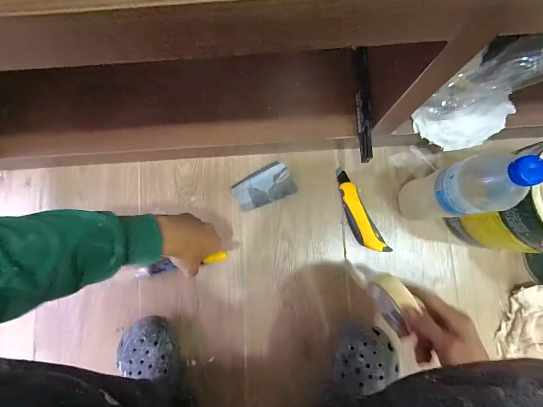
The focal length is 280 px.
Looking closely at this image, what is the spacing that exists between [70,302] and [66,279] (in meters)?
0.354

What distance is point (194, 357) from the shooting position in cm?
53.2

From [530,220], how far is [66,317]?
78.6 cm

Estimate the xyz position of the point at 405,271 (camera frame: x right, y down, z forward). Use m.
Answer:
(0.261, 0.131, 0.542)

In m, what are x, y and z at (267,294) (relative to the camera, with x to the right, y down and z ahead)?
(-0.007, 0.178, 0.543)

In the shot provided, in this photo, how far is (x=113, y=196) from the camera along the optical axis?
57.4cm

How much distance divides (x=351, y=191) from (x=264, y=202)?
6.77 inches

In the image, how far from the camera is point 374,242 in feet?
1.707

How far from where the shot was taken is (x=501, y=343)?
51.8cm

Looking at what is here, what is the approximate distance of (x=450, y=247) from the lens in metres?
0.541

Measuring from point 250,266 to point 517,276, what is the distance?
0.510 meters

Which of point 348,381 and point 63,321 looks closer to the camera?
point 348,381

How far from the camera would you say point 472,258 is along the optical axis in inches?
21.21

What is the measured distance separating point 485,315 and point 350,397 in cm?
30.1

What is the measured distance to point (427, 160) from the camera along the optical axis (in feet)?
1.835

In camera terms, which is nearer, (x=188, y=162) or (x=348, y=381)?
(x=348, y=381)

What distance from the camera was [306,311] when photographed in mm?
534

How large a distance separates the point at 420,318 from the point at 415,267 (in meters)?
0.210

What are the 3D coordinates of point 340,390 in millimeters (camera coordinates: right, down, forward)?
(120, 326, 486)

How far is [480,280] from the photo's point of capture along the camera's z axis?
1.762 ft
